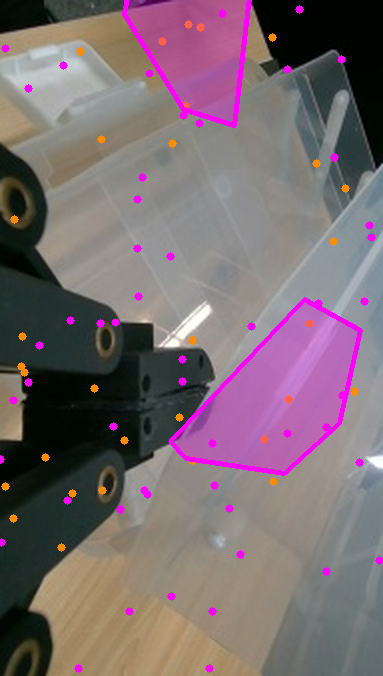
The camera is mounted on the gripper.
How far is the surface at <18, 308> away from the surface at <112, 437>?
around 1.3 inches
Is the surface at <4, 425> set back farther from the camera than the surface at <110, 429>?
yes
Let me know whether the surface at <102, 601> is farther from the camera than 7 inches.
yes
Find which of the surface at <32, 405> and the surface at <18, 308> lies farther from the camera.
the surface at <32, 405>
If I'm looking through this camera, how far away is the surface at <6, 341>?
around 2.0 inches
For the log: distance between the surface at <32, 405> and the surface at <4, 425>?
around 8.8 inches
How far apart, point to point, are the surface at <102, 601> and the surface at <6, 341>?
around 13.2 inches
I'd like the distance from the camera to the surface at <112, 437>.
around 3.1 inches
